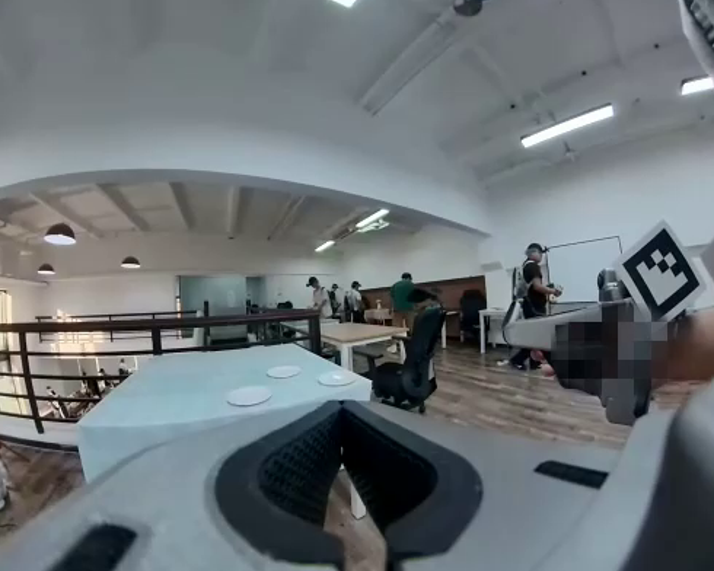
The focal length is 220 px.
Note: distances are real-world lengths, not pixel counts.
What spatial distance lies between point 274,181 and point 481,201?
364.6 cm

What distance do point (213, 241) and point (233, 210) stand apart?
1.45 m

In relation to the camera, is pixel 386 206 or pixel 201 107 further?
pixel 386 206

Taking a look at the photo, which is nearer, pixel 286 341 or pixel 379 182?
pixel 286 341

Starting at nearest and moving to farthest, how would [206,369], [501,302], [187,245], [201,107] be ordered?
[206,369], [201,107], [501,302], [187,245]

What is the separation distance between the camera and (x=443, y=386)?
7.917ft

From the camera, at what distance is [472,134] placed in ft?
9.53

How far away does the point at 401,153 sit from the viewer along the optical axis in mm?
2644

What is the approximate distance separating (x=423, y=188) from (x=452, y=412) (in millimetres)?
2647

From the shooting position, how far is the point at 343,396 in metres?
0.73

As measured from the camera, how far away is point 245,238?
591.7 cm

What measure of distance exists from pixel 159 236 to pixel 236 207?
2613 millimetres

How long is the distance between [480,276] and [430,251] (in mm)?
1345

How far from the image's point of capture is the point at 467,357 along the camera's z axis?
3.41m

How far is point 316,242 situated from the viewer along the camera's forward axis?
6.23 meters

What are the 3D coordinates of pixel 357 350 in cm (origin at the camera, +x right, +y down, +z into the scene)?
(0.9, 48.6, 160.5)

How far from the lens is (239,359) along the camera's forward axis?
1.14 m

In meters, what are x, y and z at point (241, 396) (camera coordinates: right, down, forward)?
(-0.391, 0.384, 0.639)

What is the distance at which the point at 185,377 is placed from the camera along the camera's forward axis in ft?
2.52

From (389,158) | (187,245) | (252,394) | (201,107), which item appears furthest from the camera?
(187,245)

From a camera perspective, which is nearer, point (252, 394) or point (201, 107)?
point (252, 394)

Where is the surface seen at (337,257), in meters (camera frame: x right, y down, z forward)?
(-0.551, -0.810, 6.169)

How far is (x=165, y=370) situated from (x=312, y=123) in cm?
248.6
